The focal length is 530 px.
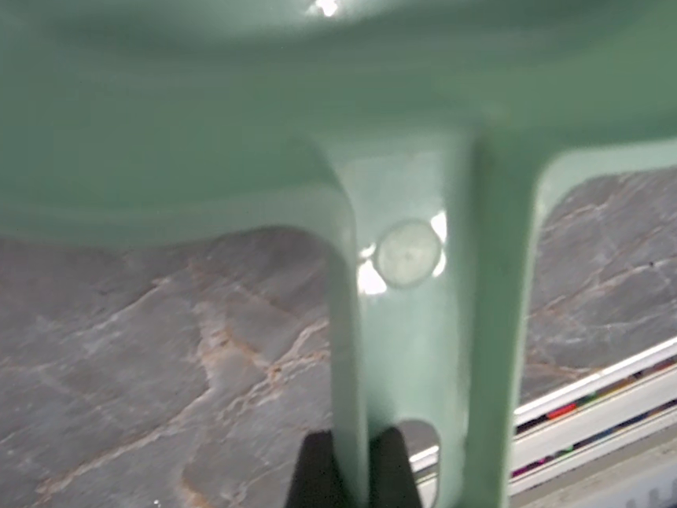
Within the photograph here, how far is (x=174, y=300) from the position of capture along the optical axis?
120mm

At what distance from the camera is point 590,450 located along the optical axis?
22.5 cm

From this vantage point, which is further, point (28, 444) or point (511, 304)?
point (28, 444)

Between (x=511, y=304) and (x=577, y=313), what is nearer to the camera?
(x=511, y=304)

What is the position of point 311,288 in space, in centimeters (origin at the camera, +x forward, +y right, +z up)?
(12.7, -0.6, -0.6)

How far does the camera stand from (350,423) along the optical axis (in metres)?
0.081

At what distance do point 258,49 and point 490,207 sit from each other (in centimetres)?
4.2

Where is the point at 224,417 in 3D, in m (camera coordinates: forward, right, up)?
(0.153, -0.031, -0.040)

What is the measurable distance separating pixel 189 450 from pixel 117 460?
1.9 centimetres

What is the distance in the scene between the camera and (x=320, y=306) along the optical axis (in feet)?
0.432

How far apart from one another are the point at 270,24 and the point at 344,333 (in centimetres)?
4.5

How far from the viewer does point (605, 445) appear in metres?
0.225

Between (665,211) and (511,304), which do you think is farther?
(665,211)

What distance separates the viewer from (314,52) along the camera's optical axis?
3.28 inches

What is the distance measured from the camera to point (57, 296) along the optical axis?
11.3 centimetres

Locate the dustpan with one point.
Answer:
(64, 39)

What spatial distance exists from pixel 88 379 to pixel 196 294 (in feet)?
0.115

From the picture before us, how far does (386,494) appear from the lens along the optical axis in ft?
0.263
